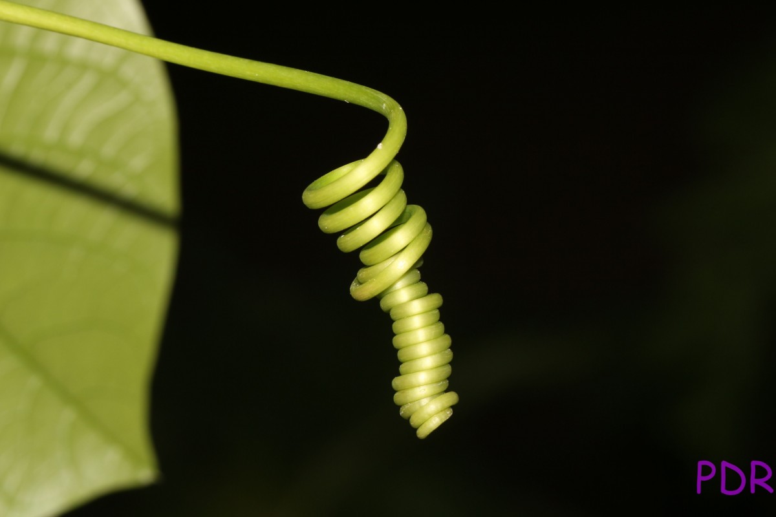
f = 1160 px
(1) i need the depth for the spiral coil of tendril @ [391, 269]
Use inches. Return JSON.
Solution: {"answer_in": 4.1}
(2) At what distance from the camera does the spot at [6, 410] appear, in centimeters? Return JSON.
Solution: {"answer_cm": 13.2}
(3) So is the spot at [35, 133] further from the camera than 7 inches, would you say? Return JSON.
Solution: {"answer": false}
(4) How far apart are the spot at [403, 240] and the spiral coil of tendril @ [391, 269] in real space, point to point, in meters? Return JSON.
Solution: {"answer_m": 0.003}
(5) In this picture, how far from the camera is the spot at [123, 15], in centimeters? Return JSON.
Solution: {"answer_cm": 12.6}
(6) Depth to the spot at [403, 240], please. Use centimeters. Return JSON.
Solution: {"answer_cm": 10.5}
